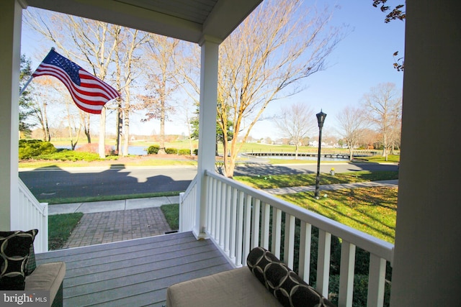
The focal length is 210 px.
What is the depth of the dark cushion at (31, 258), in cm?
116.4
